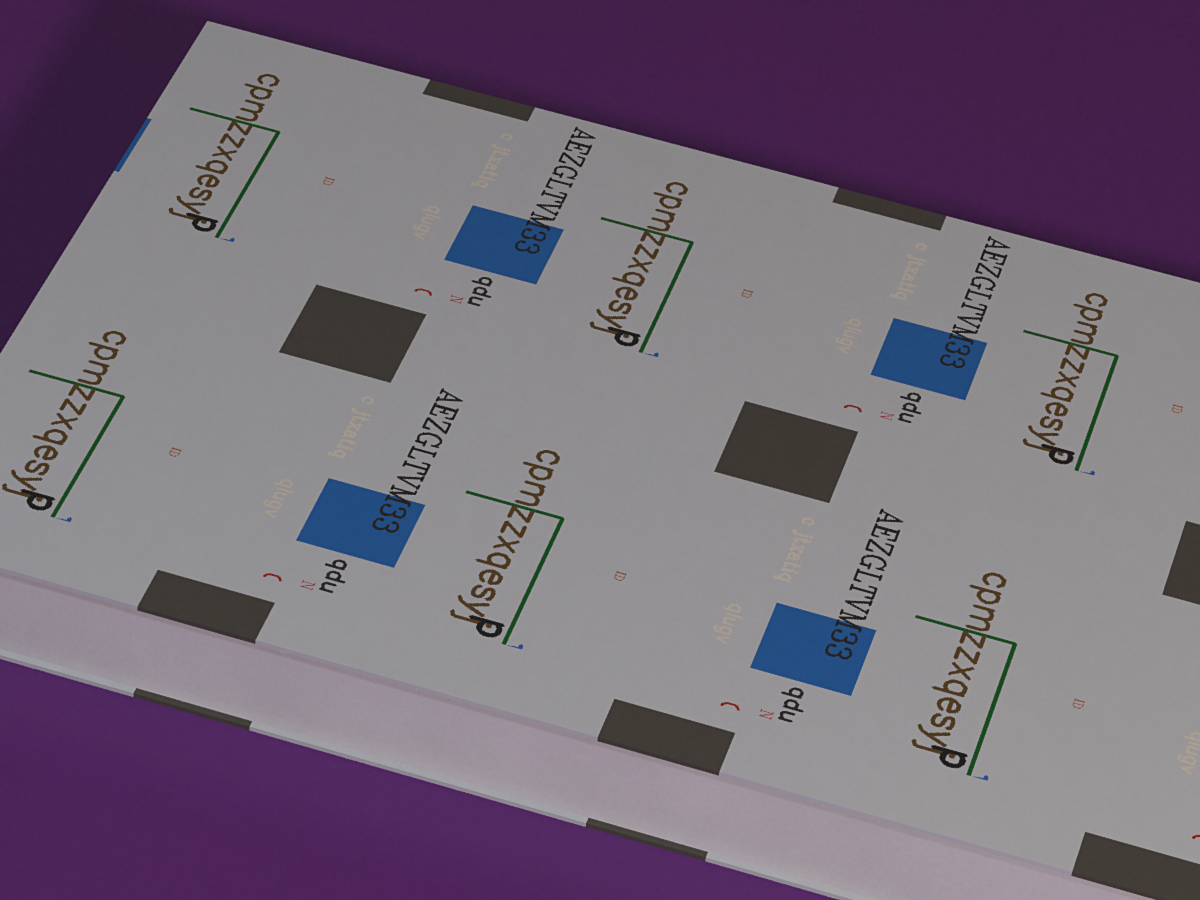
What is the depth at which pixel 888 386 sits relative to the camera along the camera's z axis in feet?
3.19

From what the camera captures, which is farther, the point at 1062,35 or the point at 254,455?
the point at 1062,35

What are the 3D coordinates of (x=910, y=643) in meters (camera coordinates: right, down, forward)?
(0.057, 0.036, 0.920)

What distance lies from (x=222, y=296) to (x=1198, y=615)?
0.20m

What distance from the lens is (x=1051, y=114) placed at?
3.547 ft

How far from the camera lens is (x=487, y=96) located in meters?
1.03

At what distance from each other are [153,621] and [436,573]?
0.05m

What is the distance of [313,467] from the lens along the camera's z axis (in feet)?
3.09

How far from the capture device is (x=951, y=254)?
39.58 inches

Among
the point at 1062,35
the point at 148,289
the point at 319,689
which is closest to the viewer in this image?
the point at 319,689

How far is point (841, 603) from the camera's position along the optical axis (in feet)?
3.04

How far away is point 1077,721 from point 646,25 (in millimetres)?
243

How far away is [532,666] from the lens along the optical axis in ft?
2.97

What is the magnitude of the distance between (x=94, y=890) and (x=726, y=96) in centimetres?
26.9

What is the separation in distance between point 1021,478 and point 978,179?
0.12 meters

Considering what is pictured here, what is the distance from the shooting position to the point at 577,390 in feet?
3.16

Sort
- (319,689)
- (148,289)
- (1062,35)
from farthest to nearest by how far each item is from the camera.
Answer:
(1062,35), (148,289), (319,689)

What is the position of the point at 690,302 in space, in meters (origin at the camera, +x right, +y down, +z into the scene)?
(0.018, -0.029, 0.987)

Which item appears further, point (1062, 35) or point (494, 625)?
point (1062, 35)

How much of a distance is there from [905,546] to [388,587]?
0.10 meters

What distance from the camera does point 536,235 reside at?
1.00m

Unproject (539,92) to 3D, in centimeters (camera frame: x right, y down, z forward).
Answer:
(-1.3, -7.6, 107.0)
